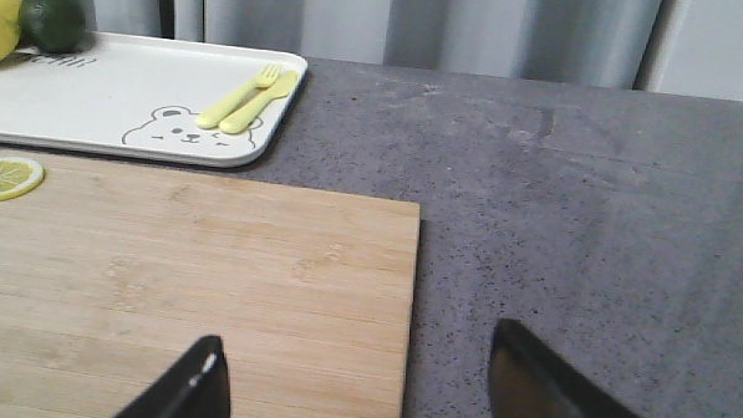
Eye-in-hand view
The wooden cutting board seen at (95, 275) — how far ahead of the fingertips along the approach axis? ~8.7 inches
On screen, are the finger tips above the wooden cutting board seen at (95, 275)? No
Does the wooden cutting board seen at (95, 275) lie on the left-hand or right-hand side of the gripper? Left
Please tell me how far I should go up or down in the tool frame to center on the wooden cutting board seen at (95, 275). 3.6 inches down
